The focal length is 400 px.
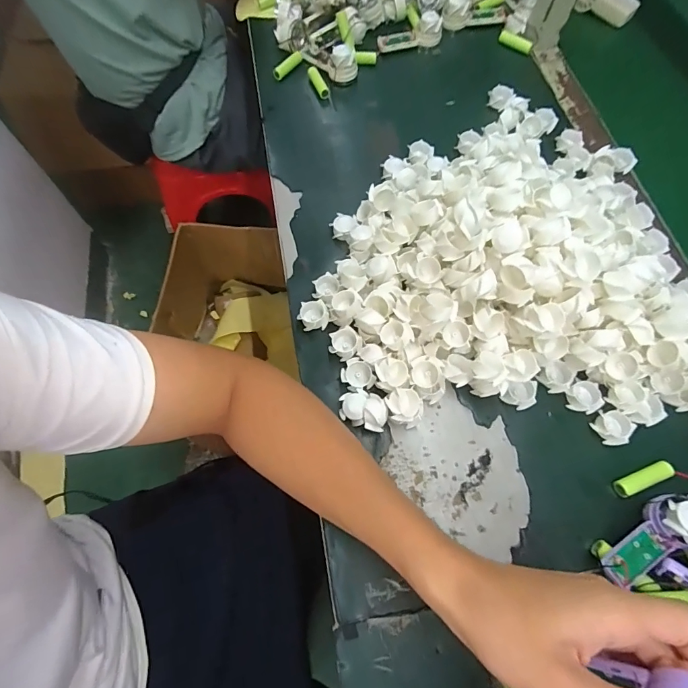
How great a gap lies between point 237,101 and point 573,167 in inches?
22.73

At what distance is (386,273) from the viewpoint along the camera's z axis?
0.39 meters

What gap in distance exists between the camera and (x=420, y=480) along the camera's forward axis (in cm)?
36.4

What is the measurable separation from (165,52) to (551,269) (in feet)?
2.28

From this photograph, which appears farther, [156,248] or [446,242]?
[156,248]

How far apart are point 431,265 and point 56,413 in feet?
1.00

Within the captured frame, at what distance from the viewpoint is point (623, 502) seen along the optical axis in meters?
0.35

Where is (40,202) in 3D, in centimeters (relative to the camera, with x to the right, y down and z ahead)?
(-69.0, -32.0, 91.9)

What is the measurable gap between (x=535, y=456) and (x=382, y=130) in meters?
0.42

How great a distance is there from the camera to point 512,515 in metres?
0.35

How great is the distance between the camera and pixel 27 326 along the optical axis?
0.705 feet

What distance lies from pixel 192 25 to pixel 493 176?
57.1 cm

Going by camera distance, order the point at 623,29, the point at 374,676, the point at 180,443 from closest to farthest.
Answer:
the point at 374,676 < the point at 623,29 < the point at 180,443

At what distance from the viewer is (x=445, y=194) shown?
42.3cm

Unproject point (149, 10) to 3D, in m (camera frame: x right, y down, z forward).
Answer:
(-0.286, -0.491, 0.595)

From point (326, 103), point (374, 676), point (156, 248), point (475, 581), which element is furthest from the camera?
point (156, 248)

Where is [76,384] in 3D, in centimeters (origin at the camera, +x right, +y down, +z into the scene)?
(-15.6, 2.3, 23.5)

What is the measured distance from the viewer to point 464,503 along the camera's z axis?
35.6 cm

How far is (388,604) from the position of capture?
326 millimetres

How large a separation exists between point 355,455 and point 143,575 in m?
0.34

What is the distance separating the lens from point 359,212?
1.492 feet

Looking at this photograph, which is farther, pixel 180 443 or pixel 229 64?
pixel 180 443

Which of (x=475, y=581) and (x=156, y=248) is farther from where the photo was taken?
(x=156, y=248)
